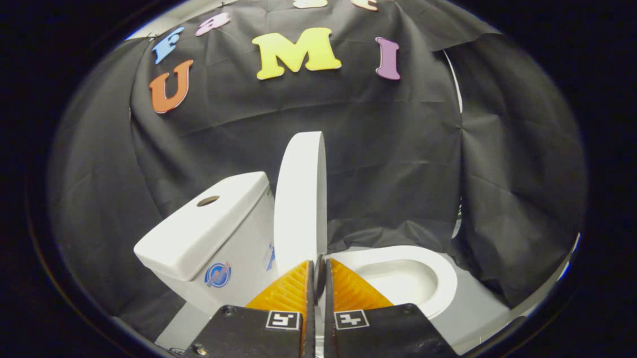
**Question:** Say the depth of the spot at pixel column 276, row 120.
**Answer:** 81.2 centimeters.

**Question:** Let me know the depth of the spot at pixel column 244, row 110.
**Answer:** 75.7 centimeters.

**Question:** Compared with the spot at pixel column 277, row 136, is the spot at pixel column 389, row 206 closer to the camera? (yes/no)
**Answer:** No.

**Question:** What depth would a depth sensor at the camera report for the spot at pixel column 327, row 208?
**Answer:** 104.6 centimeters.

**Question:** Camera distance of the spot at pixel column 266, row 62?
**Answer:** 65.1 centimeters.

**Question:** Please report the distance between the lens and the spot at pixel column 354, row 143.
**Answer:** 91.3 centimeters.

